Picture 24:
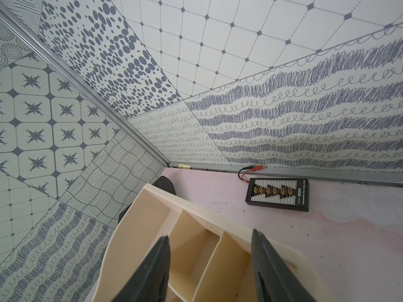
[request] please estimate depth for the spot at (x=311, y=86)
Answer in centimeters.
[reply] 26.9 centimeters.
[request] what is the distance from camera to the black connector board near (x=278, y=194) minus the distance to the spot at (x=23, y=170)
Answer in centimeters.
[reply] -13.9 centimeters.
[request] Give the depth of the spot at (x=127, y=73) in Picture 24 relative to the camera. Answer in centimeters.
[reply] 47.8 centimeters.
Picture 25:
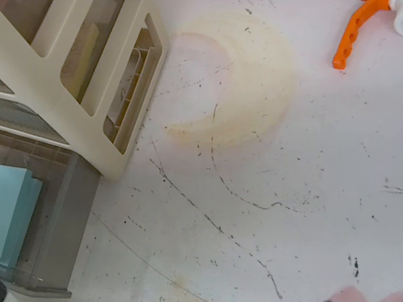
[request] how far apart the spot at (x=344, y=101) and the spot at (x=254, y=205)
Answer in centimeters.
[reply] 11.7 centimeters.
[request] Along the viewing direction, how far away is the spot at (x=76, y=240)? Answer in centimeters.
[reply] 33.2 centimeters.
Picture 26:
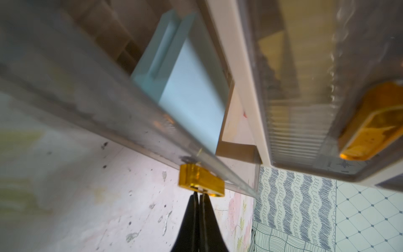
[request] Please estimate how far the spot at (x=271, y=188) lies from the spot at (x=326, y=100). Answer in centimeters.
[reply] 65.8 centimeters.
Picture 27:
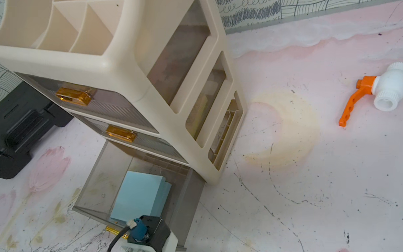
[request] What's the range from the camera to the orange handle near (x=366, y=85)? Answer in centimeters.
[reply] 33.2 centimeters.
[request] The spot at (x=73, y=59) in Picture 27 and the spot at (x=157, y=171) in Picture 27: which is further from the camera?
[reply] The spot at (x=157, y=171) in Picture 27.
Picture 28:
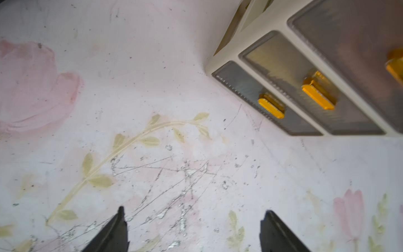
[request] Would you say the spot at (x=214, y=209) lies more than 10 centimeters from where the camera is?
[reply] Yes.
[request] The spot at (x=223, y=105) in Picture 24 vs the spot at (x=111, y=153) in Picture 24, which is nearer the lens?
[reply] The spot at (x=223, y=105) in Picture 24.
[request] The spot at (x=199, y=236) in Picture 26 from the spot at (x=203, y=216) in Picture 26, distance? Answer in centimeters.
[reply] 0.8 centimeters.
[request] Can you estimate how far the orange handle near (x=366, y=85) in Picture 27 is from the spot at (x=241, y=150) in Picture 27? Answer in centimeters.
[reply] 22.1 centimeters.
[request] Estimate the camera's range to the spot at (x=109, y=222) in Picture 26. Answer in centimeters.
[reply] 9.9 centimeters.
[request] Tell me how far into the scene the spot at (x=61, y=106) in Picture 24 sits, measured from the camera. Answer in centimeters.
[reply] 60.0 centimeters.
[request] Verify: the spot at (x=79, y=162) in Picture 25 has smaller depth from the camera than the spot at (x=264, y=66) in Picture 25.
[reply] Yes.
